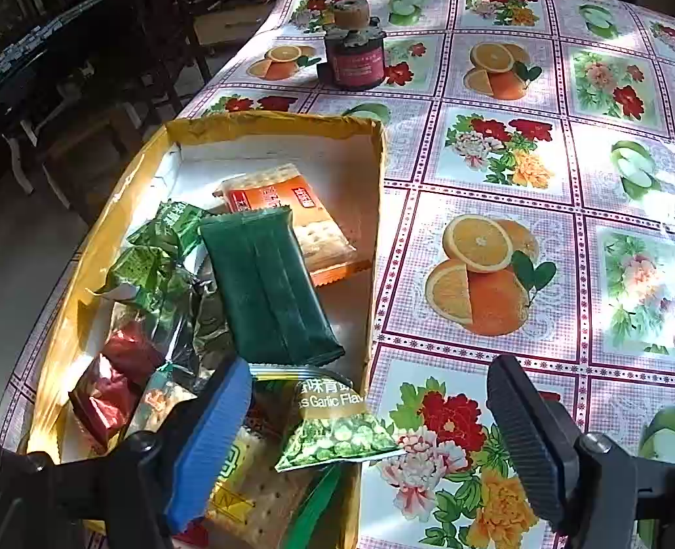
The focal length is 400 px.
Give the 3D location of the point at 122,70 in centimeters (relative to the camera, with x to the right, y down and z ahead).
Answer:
(-87.6, -79.6, 129.8)

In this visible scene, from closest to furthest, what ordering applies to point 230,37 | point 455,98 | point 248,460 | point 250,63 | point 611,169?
point 248,460
point 611,169
point 455,98
point 250,63
point 230,37

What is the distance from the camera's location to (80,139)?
113.6 centimetres

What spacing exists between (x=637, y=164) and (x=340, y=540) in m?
0.35

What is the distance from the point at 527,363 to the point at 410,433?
0.07 m

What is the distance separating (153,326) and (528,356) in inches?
8.55

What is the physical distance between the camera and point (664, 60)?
293mm

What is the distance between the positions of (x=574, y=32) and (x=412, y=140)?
0.26m

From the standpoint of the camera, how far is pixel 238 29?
192.8cm

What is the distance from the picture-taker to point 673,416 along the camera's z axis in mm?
161

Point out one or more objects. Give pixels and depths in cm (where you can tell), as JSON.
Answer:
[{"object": "green pea packet", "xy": [336, 427], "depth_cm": 15.4}, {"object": "orange cracker packet", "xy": [286, 200]}, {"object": "dark jar", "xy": [356, 60], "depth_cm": 33.9}, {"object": "dark green packet", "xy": [265, 286], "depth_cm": 19.4}, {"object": "yellow cardboard box", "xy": [265, 125], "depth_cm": 29.9}]

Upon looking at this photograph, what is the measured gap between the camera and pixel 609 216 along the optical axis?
0.24 m

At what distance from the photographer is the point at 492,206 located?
265mm

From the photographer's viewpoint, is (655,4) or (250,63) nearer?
(250,63)

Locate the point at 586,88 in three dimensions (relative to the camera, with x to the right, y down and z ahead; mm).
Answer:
(246, -185, 315)

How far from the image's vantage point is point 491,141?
0.987 feet

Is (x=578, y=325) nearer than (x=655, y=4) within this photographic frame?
Yes

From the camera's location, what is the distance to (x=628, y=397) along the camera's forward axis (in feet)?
0.57
